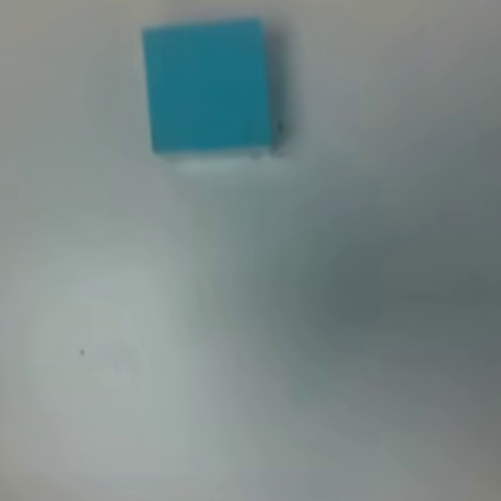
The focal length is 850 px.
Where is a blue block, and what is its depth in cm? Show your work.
Pixel: (208, 83)
Edge pixels: (204, 21), (215, 152)
Size in pixels = sqrt((215 - 204)**2 + (152 - 21)**2) = 131 px
Real size ~ 4.3 cm
Distance from the camera = focal length * real size / size in pixels = 850 * 4.3 / 131 = 27.9 cm
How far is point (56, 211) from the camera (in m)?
0.329
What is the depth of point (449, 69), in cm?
31.0
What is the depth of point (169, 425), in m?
0.326
